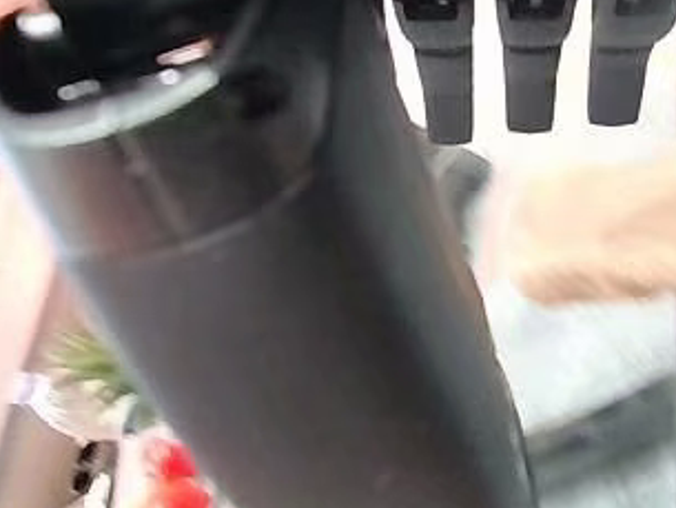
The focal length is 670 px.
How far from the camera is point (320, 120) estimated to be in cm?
6.4

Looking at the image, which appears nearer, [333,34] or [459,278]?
[333,34]

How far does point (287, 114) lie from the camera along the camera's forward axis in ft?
0.206

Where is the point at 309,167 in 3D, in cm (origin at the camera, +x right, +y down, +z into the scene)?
(-0.3, -0.8, 6.5)

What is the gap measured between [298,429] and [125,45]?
4.6cm

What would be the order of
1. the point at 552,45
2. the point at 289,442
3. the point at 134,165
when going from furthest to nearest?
1. the point at 552,45
2. the point at 289,442
3. the point at 134,165

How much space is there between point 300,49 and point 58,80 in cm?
2.2

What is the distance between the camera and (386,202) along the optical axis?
0.073 metres

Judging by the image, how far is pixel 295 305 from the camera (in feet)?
0.244

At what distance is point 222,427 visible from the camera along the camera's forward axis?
0.273 feet

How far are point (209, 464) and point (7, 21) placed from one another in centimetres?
5.3

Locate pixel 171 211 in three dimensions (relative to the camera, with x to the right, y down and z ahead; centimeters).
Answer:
(-1.5, -0.4, 6.6)

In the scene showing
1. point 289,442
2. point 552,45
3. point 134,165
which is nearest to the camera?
point 134,165

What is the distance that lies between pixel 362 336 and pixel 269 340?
0.033 ft

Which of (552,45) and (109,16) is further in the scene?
(552,45)

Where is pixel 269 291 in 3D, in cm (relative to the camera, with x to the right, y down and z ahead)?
(-0.7, 0.4, 7.3)

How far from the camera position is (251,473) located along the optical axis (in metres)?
0.087

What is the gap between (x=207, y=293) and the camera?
0.072 meters

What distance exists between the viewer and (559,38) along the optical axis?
121 mm

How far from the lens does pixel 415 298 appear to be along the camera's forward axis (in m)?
0.079

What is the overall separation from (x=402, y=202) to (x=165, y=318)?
0.088 feet
